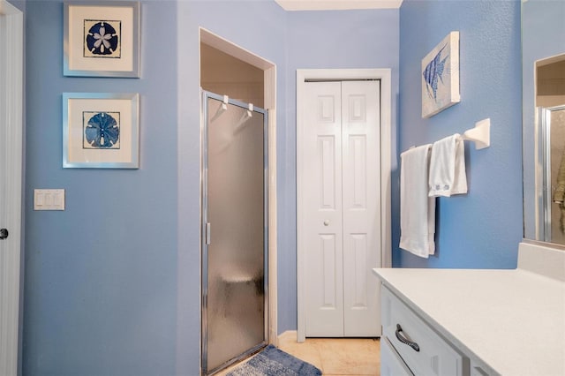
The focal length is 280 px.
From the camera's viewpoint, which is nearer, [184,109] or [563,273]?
[563,273]

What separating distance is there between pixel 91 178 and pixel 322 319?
1.87 metres

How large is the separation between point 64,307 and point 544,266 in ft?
6.92

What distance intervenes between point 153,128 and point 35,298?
109 cm

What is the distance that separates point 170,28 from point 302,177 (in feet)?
4.26

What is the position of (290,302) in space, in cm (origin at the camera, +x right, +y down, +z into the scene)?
(6, 90, 221)

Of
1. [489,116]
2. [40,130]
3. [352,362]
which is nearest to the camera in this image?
[489,116]

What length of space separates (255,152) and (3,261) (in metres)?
1.51

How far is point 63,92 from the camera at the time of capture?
58.4 inches

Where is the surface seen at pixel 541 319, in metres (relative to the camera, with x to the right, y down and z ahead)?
(0.56, 0.28, 0.60)

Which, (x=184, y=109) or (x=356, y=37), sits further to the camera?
(x=356, y=37)

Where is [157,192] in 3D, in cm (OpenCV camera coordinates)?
(-70, 3, 155)

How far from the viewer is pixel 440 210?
1.53 m

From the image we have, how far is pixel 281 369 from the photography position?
1814mm

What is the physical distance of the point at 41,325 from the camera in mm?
1468

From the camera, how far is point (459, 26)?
1.34 m

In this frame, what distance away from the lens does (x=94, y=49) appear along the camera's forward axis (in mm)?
1495

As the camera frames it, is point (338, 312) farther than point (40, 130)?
Yes

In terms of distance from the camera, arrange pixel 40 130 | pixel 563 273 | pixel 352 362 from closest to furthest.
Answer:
1. pixel 563 273
2. pixel 40 130
3. pixel 352 362

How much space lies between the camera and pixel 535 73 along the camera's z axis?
93 cm

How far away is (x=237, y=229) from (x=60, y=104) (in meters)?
1.22

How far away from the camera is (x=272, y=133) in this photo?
2133 mm

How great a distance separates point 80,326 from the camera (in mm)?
1483
